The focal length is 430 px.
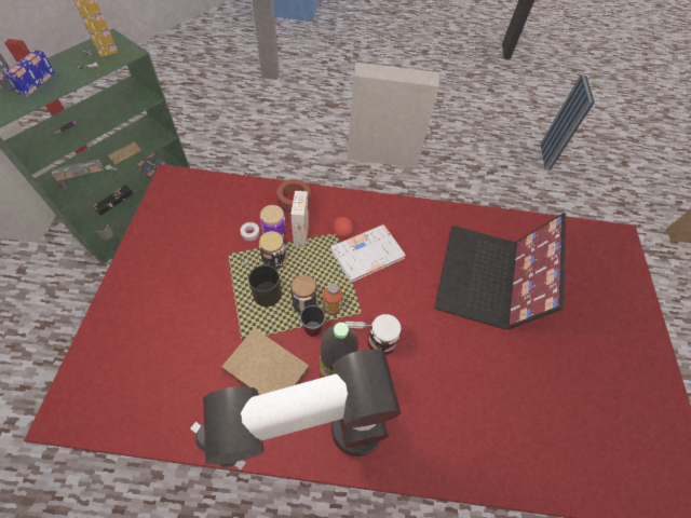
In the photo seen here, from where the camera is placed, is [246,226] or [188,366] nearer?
[188,366]

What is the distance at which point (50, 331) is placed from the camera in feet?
6.821

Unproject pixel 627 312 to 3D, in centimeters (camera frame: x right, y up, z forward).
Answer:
(87.9, -16.6, 132.5)

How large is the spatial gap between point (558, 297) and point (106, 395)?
3.971ft

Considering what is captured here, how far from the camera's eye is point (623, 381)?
1206mm

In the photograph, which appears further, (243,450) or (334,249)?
(334,249)

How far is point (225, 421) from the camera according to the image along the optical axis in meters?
0.729

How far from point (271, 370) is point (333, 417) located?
0.438 m

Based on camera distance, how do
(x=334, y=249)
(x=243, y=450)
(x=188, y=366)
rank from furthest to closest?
1. (x=334, y=249)
2. (x=188, y=366)
3. (x=243, y=450)

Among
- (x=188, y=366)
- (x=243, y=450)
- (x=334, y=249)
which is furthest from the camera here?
(x=334, y=249)

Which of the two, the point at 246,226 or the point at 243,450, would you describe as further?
the point at 246,226

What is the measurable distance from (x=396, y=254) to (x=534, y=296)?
0.424 m

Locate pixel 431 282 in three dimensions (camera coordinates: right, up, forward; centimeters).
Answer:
(27.1, -7.3, 134.4)

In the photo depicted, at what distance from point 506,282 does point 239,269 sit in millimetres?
843

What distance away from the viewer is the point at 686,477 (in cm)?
108.0

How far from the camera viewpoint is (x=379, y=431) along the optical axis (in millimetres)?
922

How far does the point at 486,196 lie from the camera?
270.1 cm

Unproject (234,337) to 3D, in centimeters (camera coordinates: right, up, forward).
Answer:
(-31.5, -22.3, 121.2)

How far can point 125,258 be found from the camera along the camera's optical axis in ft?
4.361

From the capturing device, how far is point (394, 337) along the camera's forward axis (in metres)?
1.119

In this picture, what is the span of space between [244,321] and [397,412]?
0.639 meters

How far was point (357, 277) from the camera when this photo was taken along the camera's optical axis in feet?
4.351

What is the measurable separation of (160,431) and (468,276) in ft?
3.194
